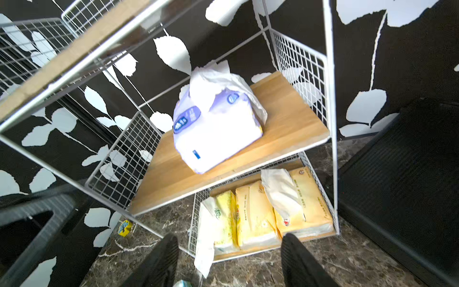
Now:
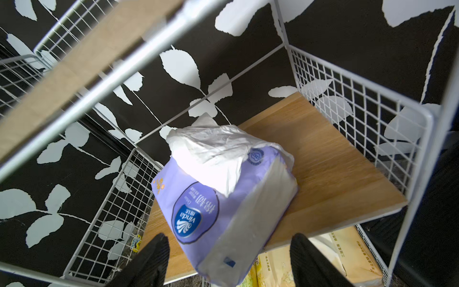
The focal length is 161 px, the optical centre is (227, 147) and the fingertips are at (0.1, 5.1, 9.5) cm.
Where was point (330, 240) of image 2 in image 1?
[296, 196]
